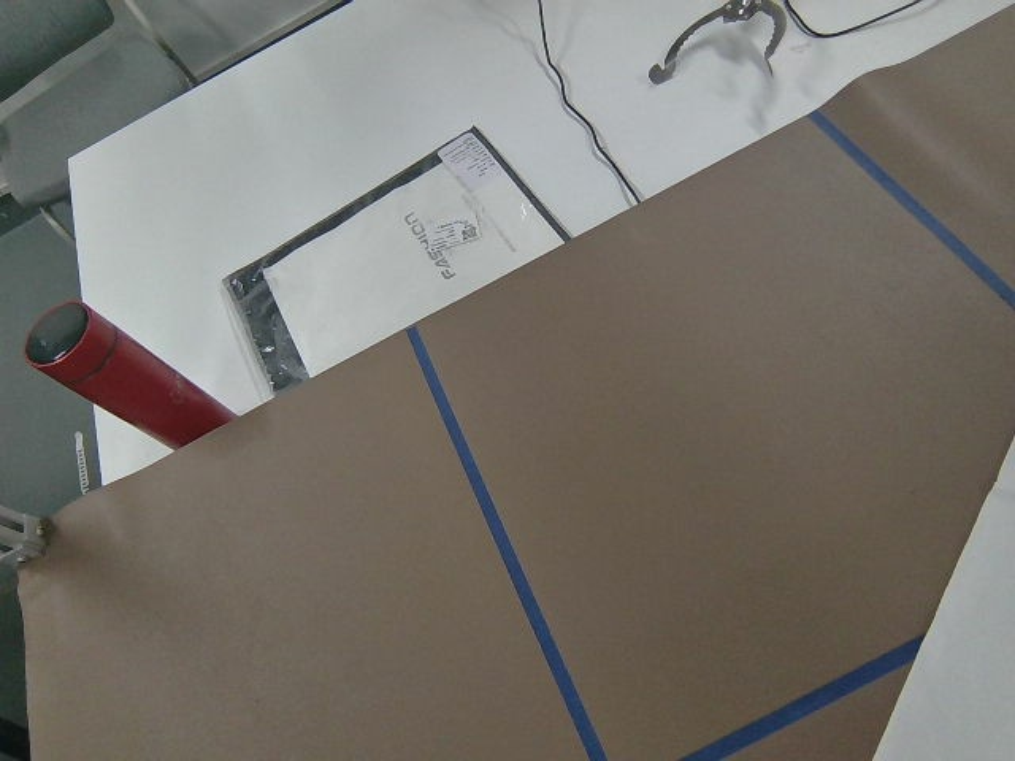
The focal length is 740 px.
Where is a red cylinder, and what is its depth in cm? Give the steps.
Location: (75, 344)
Edges: (39, 321), (205, 432)
Apparent size = sqrt((205 - 39)^2 + (432 - 321)^2) = 200 px
Actual size ≈ 16.4 cm
Distance = focal length * actual size / apparent size = 740 * 16.4 / 200 = 60.7 cm
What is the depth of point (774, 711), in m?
0.44
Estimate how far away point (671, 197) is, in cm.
64.2
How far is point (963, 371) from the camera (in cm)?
50.7
